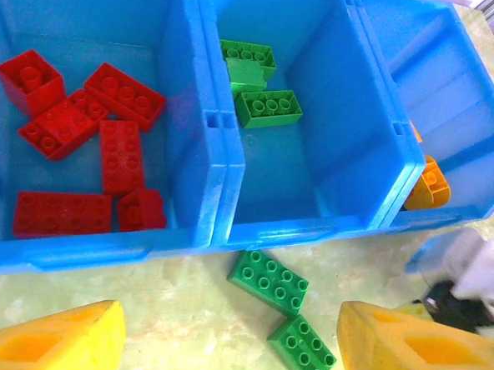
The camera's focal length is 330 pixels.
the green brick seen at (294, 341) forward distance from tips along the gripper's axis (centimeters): 10.2
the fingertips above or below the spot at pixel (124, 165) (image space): below
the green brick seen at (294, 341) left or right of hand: right
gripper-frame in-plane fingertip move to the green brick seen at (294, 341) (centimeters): 5.1 right, 15.6 down
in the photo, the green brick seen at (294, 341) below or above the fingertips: below
